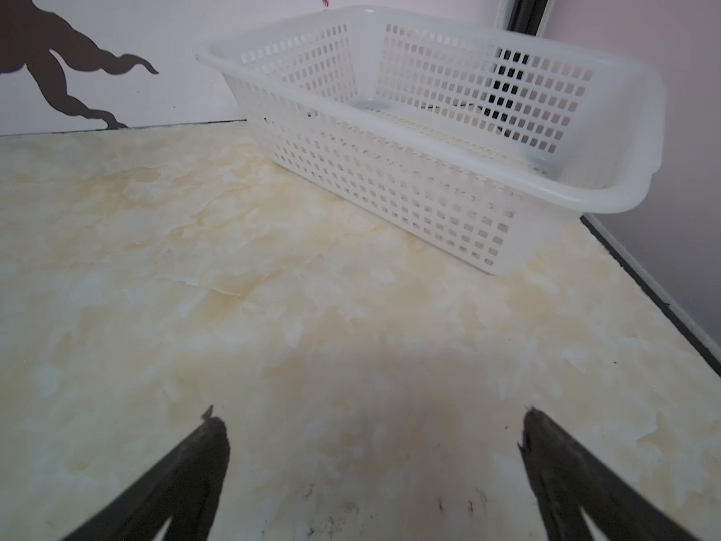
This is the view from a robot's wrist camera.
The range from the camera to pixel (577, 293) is 231 millimeters.
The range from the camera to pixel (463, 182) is 178 millimeters.
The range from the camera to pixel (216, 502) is 93 millimeters.
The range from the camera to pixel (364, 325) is 219 millimeters.
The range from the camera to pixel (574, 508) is 78 millimeters.
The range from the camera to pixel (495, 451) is 170 millimeters.
